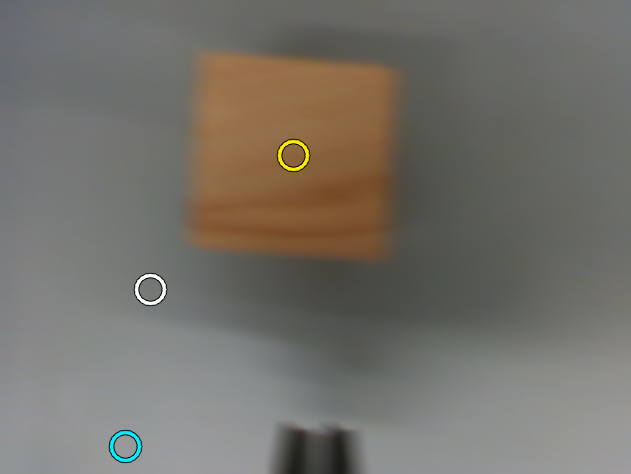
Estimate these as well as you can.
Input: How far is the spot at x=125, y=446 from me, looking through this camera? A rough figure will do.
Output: 0.18 m
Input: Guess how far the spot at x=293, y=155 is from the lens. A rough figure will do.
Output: 0.13 m
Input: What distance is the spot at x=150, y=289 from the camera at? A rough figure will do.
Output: 0.18 m
